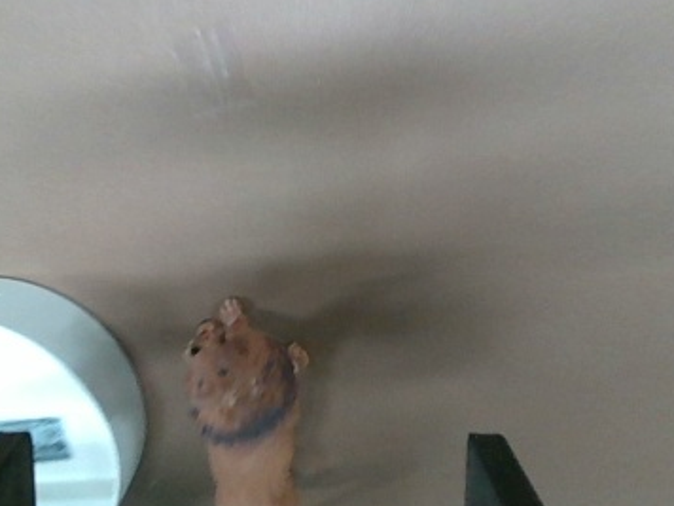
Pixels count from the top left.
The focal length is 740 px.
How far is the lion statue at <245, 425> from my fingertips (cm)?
approx. 4.7 cm
